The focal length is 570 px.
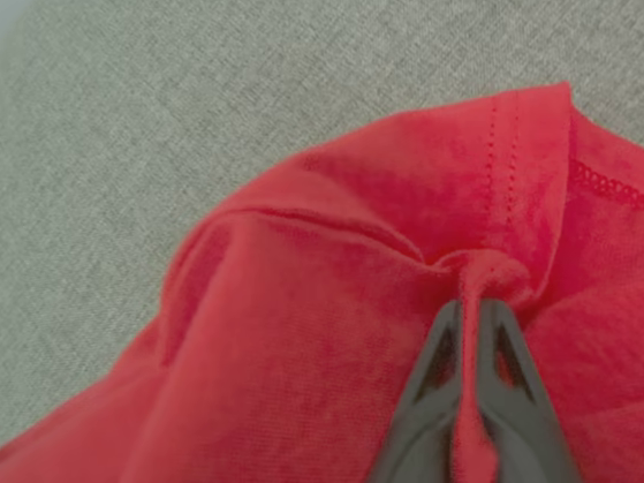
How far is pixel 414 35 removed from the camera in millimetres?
158

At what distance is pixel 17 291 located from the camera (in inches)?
8.02

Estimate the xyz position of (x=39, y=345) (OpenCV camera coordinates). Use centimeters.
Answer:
(-8.3, 3.2, 19.3)

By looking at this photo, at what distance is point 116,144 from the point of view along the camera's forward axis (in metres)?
0.200

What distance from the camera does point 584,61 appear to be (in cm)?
13.3

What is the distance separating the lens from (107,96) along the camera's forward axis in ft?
0.685

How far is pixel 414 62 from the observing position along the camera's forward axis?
6.12 inches

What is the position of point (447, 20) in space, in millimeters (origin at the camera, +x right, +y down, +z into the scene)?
(34, -61, 154)

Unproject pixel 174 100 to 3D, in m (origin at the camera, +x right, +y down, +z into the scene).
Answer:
(-0.044, -0.044, 0.193)

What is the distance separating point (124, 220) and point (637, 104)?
0.150 meters

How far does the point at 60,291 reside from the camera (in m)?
0.195

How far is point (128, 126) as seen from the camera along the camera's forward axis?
0.199 metres

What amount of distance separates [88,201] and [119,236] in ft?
0.064

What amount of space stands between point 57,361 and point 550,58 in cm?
16.6

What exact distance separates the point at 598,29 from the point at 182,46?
130 mm

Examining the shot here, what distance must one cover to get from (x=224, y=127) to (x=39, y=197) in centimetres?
7.2

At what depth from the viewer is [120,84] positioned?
0.207m
